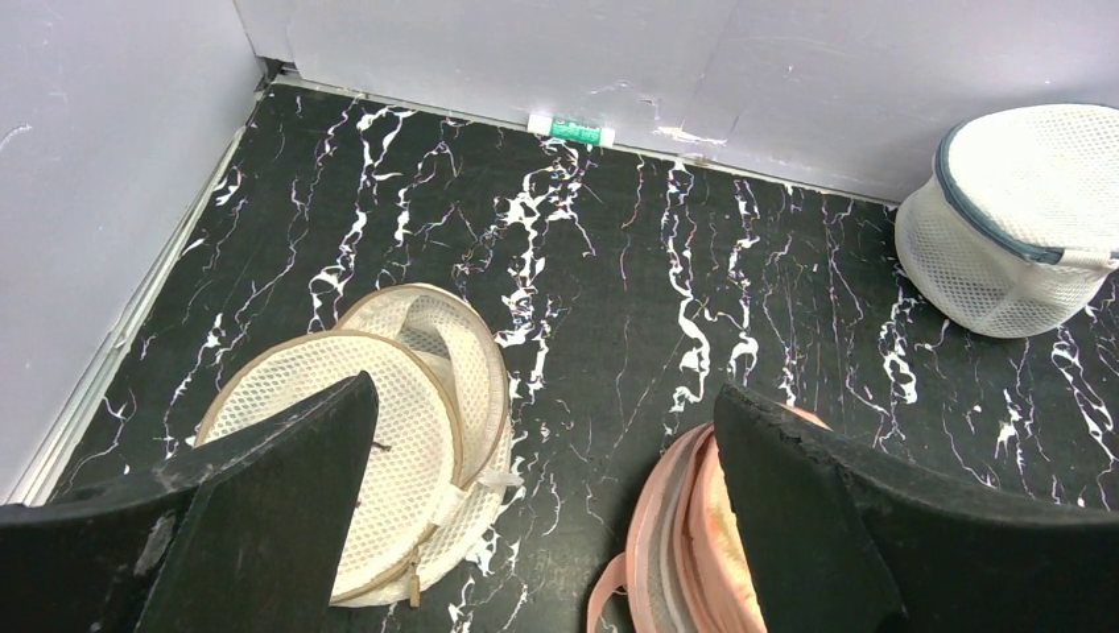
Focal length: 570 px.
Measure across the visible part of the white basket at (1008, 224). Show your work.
Actual size ≈ 17.8 cm
Opposite edges: (1006, 111), (1006, 336)
Size in pixels = 336 - 111 = 225 px
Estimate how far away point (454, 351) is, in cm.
36.0
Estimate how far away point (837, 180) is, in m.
0.533
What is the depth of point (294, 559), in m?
0.104
